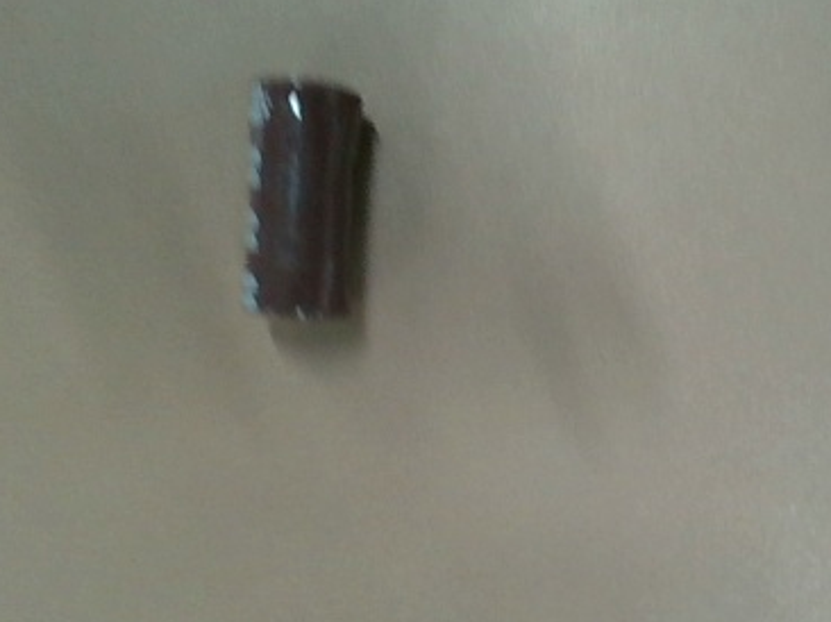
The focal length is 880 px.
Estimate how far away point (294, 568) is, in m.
0.268
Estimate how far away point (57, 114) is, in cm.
26.0
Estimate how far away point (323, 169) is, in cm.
23.1
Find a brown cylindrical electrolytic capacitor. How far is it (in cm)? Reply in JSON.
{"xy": [307, 125], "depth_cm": 22.8}
